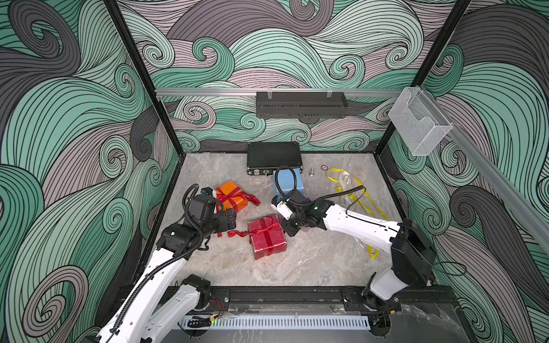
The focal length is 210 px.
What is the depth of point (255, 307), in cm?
73.7
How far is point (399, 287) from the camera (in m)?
0.542
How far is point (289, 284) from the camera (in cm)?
78.7
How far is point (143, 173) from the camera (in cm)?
92.8
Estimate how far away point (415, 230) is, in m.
0.455
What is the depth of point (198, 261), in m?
0.841
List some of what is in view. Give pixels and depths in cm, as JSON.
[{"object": "white slotted cable duct", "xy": [329, 322], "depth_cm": 70.8}, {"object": "black base rail", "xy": [233, 295], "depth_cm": 76.9}, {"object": "black hard case", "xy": [268, 157], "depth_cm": 116.1}]
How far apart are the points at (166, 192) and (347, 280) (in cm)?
96.0
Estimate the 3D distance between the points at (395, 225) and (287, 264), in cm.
49.0
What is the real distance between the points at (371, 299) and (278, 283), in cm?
31.7
